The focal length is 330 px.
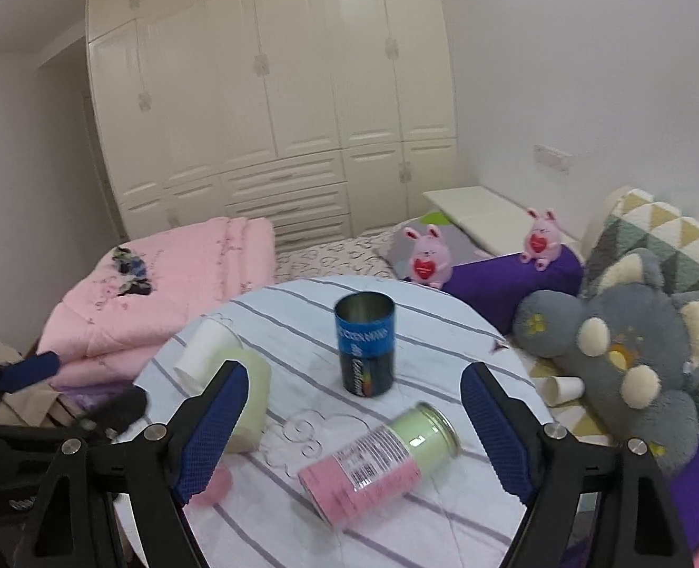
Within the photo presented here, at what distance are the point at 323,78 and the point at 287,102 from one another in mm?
261

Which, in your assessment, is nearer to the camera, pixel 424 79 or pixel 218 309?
pixel 218 309

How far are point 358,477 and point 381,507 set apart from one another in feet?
0.206

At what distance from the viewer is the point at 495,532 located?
0.200 metres

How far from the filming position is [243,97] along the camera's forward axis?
1657 millimetres

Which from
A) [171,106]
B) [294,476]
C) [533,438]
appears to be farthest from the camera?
[171,106]

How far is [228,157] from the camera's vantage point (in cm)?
182.9

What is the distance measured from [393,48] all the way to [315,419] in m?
2.078

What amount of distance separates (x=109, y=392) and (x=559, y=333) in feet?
4.599

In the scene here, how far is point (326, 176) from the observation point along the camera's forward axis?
199.1cm

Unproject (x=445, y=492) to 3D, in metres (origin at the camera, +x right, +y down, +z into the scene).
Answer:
(0.089, 0.194, 0.247)

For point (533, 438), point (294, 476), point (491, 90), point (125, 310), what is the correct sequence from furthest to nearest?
1. point (491, 90)
2. point (125, 310)
3. point (294, 476)
4. point (533, 438)

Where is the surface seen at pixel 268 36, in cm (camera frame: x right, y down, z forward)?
(-48.9, -147.4, 148.0)

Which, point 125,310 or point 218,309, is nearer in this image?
point 218,309

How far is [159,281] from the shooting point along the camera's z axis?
1.066m

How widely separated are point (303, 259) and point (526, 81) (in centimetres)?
141.5

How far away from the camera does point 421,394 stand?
35.9 centimetres

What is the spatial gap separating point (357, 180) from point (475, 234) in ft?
3.325

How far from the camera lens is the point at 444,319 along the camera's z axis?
0.467 metres

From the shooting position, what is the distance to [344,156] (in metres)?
1.940

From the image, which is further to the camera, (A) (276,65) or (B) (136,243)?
(A) (276,65)

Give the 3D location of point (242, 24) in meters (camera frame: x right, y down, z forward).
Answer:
(-0.650, -1.553, 1.405)

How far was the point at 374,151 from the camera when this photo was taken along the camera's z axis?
6.409ft
